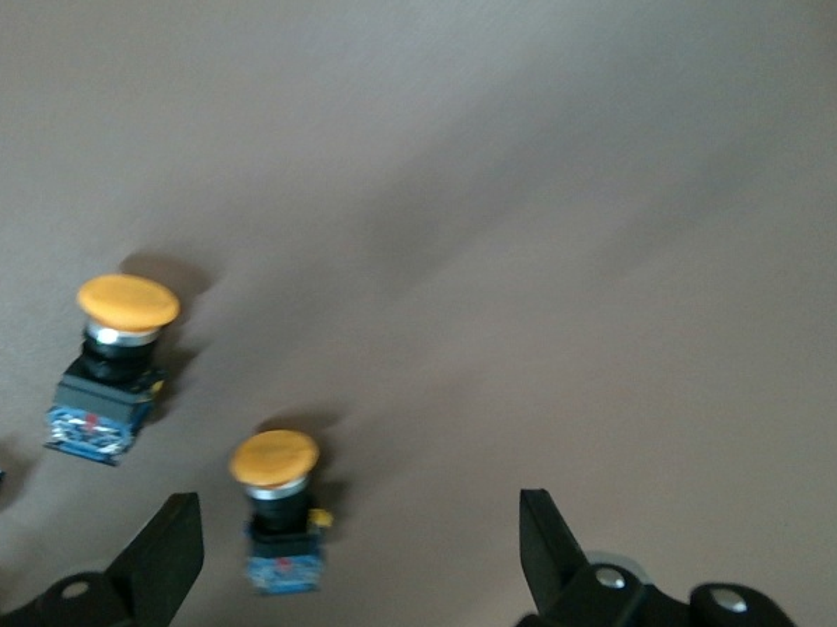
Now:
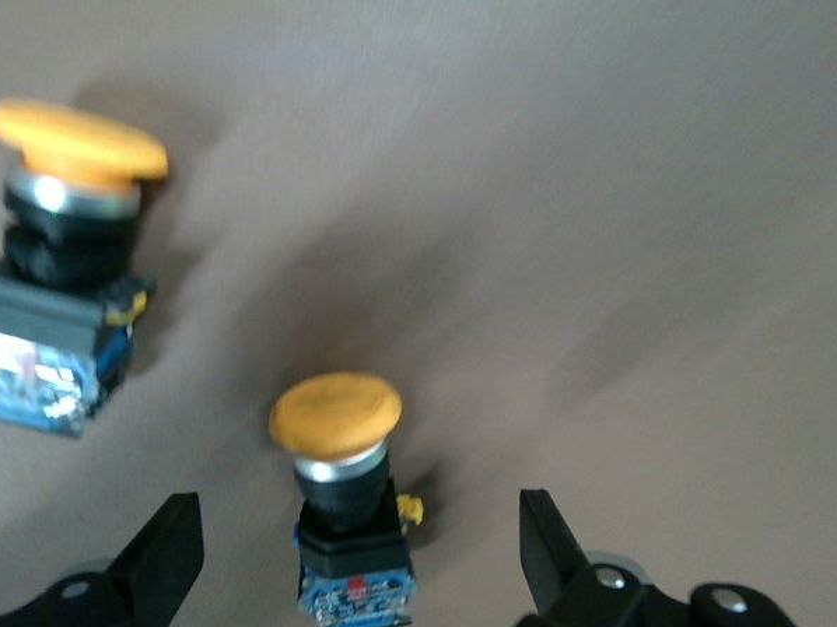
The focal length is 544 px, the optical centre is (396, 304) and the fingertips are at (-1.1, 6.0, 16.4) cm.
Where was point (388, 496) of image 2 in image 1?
[307, 509]
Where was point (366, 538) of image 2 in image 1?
[290, 534]
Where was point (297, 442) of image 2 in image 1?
[246, 477]
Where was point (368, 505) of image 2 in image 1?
[294, 515]
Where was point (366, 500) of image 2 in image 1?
[292, 511]
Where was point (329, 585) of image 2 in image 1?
[268, 562]
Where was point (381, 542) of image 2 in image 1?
[300, 537]
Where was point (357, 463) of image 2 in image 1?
[286, 489]
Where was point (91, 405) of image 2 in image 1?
[126, 446]
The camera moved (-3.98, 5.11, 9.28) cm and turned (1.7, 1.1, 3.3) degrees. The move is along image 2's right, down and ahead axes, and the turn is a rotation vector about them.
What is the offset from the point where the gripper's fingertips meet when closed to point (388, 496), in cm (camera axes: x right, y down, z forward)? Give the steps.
In image 1: (307, 509)
Lens distortion: small
Corrected for the turn = (307, 509) rotated by (-1.7, -1.1, -3.3) degrees = (308, 534)
Disparity in x = 308 - 388 = -80 px
Pixels from centre = 308 - 396 = -88 px
Depth = (focal length * move right - pixels from centre * move ahead) / disparity = (544 * (-3.98) - (-88) * 9.28) / (-80) = (-2165.12 - (-816.64)) / (-80) = -1348.48 / (-80) = 16.9 cm
Right of the camera = (x - centre x) * depth / focal length = (388 - 396) * 16.9 / 544 = -0.2 cm
Down from the camera = (y - centre y) * depth / focal length = (496 - 304) * 16.9 / 544 = 6.0 cm
Offset = (right, down, depth) - fingertips = (-0.2, 6.0, 16.9) - (-1.1, 6.0, 16.4) = (0.9, 0.0, 0.5) cm
Is that point where the fingertips would close? maybe
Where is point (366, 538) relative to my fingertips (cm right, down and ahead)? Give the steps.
In image 1: (290, 534)
Lens distortion: small
Corrected for the turn = (290, 534) rotated by (-1.7, -1.1, -3.3) degrees = (292, 560)
Disparity in x = 292 - 366 = -74 px
Pixels from centre = 292 - 396 = -104 px
Depth = (focal length * move right - pixels from centre * move ahead) / disparity = (544 * (-3.98) - (-104) * 9.28) / (-74) = (-2165.12 - (-965.12)) / (-74) = -1200 / (-74) = 16.2 cm
Right of the camera = (x - centre x) * depth / focal length = (366 - 396) * 16.2 / 544 = -0.9 cm
Down from the camera = (y - centre y) * depth / focal length = (538 - 304) * 16.2 / 544 = 7.0 cm
Offset = (right, down, depth) - fingertips = (-0.9, 7.0, 16.2) - (-1.1, 6.0, 16.4) = (0.2, 1.0, -0.2) cm
Is that point where the fingertips would close? maybe
